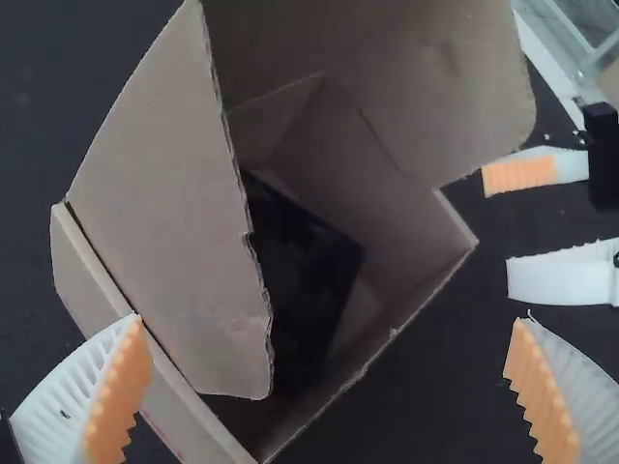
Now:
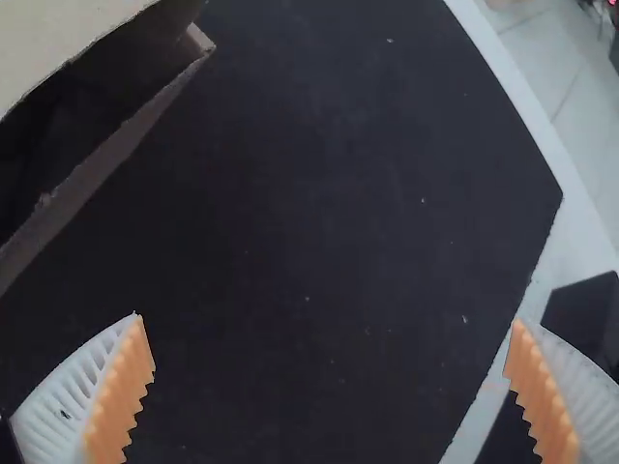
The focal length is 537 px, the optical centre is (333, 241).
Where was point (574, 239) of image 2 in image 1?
out of view
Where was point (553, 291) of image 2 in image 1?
out of view
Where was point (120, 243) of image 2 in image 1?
[387, 359]
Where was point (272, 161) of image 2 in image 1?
[484, 310]
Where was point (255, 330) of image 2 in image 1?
[467, 424]
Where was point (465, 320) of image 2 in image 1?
hidden
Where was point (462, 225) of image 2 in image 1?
[604, 359]
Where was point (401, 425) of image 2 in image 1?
out of view
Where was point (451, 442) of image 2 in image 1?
out of view
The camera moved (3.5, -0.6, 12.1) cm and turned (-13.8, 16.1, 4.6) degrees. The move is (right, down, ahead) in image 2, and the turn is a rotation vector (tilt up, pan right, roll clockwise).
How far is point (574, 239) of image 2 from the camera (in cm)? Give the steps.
In image 1: out of view, so can't triangulate
Depth by eye ≈ 55.1 cm
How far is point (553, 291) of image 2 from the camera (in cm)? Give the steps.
In image 1: out of view, so can't triangulate
Depth by eye ≈ 47.8 cm
